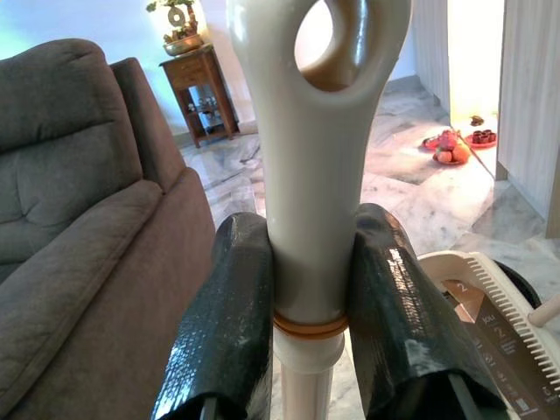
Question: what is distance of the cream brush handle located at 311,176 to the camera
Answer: Roughly 69mm.

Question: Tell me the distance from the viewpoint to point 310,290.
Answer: Roughly 83mm.

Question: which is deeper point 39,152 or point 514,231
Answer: Point 514,231.

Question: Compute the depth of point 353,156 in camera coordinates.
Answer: Roughly 71mm.

